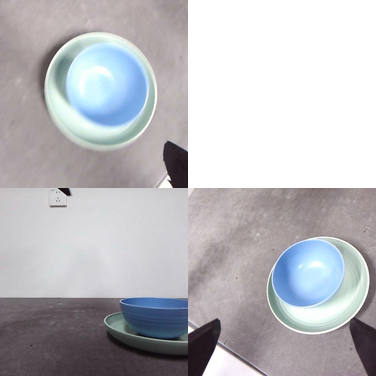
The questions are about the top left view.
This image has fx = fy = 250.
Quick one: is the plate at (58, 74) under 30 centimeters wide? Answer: Yes.
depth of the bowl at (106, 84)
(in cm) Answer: 44.2
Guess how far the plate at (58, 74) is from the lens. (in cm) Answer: 41.8
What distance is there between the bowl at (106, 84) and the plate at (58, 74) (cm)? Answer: 9.0
